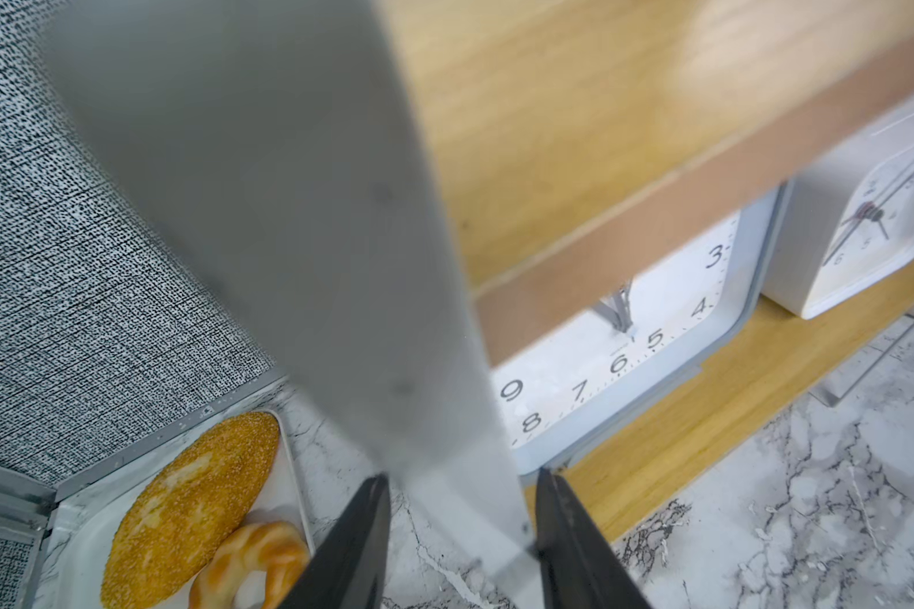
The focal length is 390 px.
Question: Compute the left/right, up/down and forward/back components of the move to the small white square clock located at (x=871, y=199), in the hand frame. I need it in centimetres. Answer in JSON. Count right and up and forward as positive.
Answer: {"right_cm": 18.0, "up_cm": 4.0, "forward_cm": 10.1}

